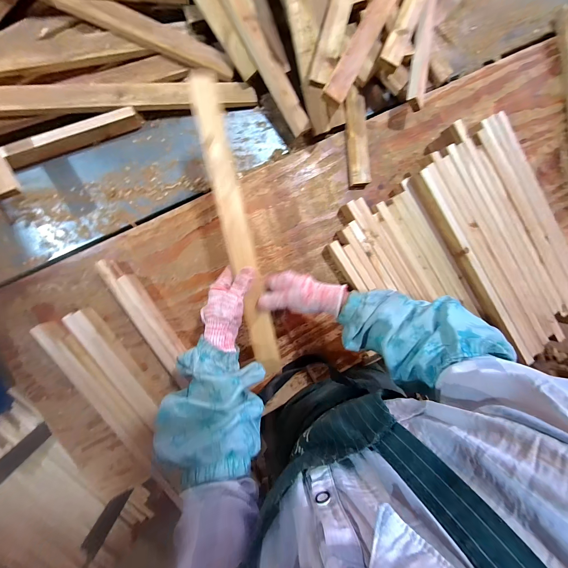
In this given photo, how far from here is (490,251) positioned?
1.727ft

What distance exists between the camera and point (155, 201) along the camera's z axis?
0.521 m

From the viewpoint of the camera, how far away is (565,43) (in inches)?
24.02

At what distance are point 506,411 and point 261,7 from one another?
0.716 m

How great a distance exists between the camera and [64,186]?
0.499m

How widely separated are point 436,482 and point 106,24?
80.6 centimetres

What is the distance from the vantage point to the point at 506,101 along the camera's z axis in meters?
0.608

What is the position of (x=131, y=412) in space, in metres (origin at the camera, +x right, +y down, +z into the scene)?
(-0.313, 0.265, 0.509)

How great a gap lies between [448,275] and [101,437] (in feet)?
2.776

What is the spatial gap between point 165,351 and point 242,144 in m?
0.470

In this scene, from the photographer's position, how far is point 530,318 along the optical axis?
540 mm

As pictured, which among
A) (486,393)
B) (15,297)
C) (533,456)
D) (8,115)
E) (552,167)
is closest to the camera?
(533,456)

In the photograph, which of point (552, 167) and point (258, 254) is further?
point (552, 167)

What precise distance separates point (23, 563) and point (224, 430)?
111.9 centimetres

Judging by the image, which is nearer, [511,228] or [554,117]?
[511,228]

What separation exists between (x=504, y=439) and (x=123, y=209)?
64.7cm

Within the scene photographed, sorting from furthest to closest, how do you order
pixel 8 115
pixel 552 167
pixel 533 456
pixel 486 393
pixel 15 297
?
1. pixel 552 167
2. pixel 15 297
3. pixel 8 115
4. pixel 486 393
5. pixel 533 456

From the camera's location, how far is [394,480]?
0.593 feet

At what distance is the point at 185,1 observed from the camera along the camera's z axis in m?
0.479

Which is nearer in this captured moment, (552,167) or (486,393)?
(486,393)

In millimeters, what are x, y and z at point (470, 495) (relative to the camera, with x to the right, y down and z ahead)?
(115, 131, 152)

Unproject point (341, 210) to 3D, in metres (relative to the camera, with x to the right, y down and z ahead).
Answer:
(0.130, -0.168, 0.563)

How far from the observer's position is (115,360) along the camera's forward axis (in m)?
0.503
